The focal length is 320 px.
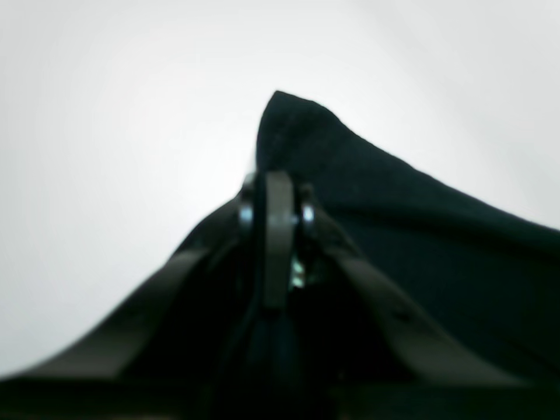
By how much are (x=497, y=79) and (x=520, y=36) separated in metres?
0.027

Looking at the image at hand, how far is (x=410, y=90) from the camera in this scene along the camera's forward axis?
0.518 feet

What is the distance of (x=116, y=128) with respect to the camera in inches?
5.69

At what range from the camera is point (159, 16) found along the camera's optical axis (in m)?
0.156

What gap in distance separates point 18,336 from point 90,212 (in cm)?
5.8

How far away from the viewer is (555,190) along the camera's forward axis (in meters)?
0.155

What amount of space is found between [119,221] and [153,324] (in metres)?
0.094

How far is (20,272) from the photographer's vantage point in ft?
0.421

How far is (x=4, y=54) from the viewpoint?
0.143 m

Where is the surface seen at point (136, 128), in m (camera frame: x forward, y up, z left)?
(0.145, 0.038, 0.067)

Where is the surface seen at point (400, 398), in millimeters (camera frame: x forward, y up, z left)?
(38, -23, -14)

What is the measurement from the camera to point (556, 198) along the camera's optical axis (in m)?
0.155

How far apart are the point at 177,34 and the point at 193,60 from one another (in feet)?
0.053

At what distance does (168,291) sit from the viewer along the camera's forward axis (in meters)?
0.066

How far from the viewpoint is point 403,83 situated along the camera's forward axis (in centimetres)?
15.8

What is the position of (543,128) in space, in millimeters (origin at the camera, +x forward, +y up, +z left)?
(156, 39, -127)

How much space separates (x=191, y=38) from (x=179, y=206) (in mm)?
85

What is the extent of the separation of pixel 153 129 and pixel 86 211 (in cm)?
4.7
